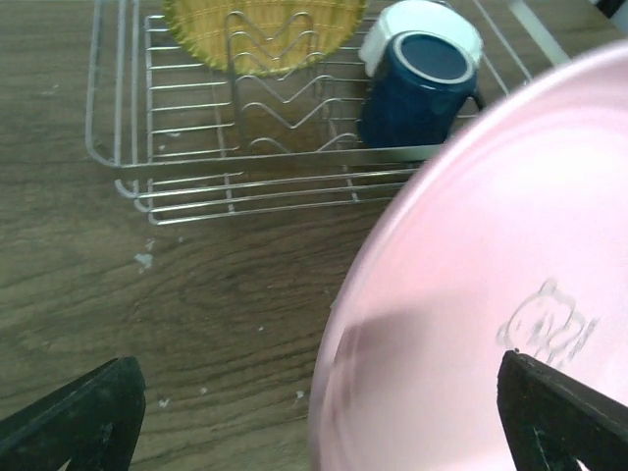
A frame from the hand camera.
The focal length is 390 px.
Is the fingertip distance to the dark blue ceramic mug seen at (424, 80) shorter than 0.2m? Return a boolean.
false
Is the dish rack seen at (197, 142) located at the right of the gripper, in this picture? Return a boolean.
false
